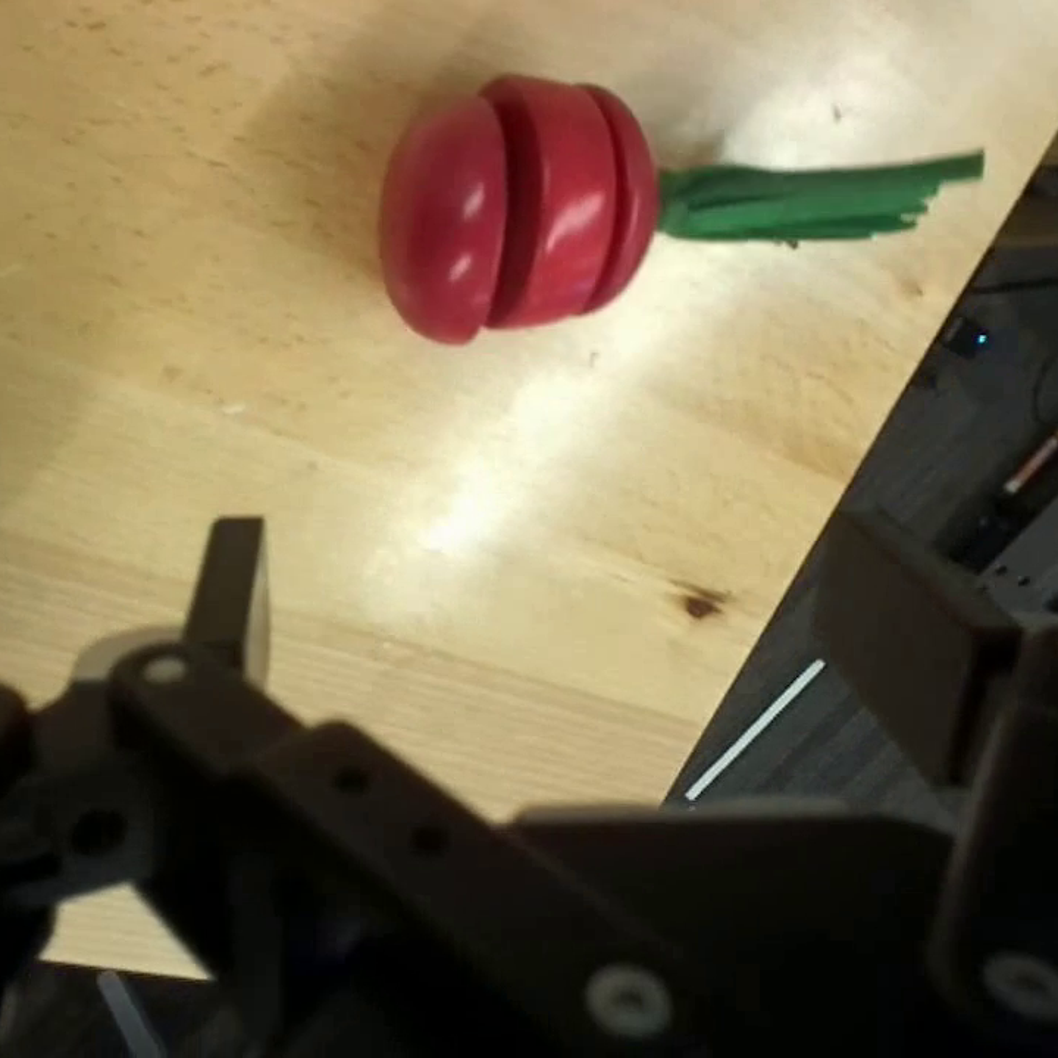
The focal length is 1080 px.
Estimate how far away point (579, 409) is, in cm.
28.3
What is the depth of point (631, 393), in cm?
28.5
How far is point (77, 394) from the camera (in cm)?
24.4
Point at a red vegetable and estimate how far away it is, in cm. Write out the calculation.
Position in the image: (517, 222)
Edges: (381, 233), (654, 169)
Apparent span = √((654 - 381)² + (233 - 169)²) = 280 px
True span ≈ 5.6 cm
Distance from the camera = focal length × true span / apparent span = 1080 × 5.6 / 280 = 21.6 cm
